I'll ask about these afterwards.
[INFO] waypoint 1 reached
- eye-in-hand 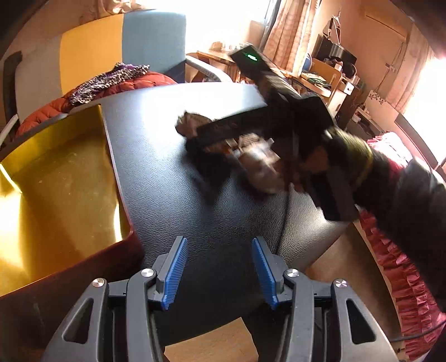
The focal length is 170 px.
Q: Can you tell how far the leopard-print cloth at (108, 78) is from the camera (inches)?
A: 18.2
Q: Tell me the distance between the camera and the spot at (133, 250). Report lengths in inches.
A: 5.3
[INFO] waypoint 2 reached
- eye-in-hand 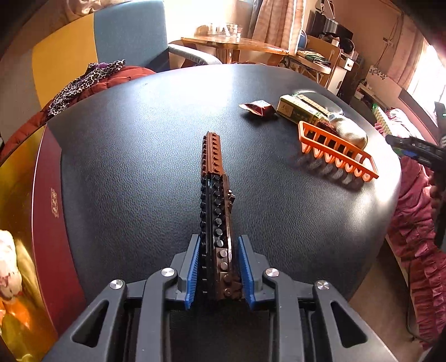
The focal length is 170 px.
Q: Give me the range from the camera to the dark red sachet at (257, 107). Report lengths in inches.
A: 9.0
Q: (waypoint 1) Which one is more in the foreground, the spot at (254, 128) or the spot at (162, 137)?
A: spot at (254, 128)
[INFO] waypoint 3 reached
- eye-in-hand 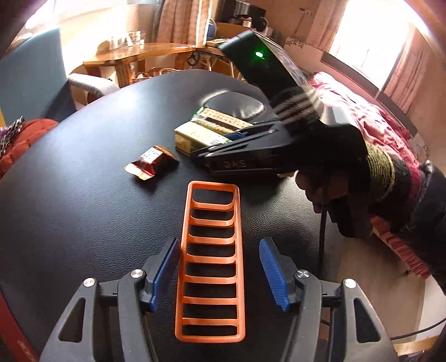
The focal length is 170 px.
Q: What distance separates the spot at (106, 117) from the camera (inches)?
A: 9.8
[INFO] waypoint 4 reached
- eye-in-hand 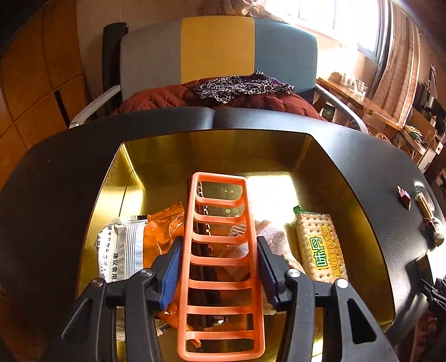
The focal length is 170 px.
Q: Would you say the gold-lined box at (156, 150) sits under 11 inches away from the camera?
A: yes
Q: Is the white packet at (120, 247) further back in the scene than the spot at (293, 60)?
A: no
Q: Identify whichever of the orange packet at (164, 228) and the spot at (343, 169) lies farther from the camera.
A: spot at (343, 169)
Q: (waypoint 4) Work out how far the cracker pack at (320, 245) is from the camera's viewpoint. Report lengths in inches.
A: 5.5
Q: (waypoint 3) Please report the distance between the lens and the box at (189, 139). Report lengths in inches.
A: 7.8
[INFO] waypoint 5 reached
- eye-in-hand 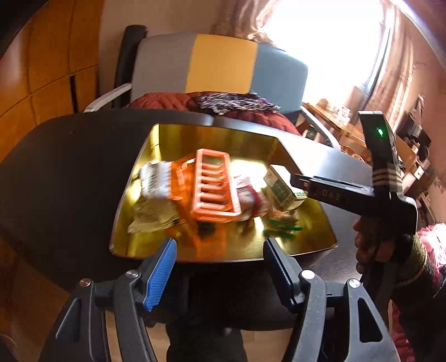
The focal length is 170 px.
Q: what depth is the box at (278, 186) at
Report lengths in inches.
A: 9.9
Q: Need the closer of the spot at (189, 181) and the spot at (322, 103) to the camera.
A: spot at (189, 181)
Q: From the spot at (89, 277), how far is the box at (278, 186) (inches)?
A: 11.9
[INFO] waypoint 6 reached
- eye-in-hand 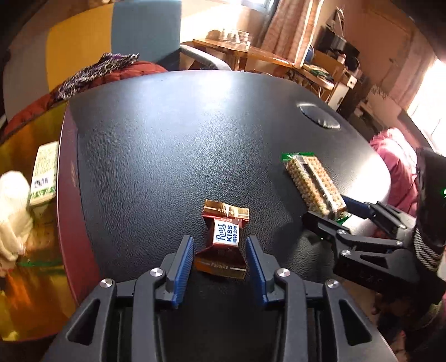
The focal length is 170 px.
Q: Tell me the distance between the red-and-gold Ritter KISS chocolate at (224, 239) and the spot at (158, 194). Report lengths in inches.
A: 3.2
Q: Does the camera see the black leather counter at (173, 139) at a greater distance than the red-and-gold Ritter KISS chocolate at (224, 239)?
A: yes
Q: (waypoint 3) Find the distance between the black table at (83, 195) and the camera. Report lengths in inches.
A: 6.2
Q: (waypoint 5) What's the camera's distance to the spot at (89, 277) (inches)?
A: 6.2
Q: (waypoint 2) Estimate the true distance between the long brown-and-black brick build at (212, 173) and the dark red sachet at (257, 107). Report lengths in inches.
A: 6.2
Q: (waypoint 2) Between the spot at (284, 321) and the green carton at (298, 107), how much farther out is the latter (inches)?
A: 6.9
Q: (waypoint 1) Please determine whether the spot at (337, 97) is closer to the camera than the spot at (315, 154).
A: no
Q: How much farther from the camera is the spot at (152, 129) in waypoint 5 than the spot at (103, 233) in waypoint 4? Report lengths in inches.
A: 7.0
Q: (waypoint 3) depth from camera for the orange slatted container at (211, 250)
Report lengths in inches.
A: 6.1
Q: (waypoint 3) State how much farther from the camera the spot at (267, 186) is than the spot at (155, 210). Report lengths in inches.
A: 1.8
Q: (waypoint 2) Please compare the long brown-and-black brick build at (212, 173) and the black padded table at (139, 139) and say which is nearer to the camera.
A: long brown-and-black brick build
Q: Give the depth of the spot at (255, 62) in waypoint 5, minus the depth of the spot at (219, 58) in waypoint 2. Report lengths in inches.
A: 4.8
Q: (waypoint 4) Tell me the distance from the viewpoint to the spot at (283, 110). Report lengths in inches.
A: 19.4
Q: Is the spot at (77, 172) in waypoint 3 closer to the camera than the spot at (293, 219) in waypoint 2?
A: no
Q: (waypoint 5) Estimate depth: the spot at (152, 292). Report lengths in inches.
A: 2.8
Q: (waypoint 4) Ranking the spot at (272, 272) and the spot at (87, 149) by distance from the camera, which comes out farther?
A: spot at (87, 149)
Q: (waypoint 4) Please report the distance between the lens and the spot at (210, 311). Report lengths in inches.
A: 3.3
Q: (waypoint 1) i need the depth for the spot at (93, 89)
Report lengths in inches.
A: 17.2
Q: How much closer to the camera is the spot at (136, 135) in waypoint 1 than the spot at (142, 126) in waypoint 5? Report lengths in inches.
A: 5.7
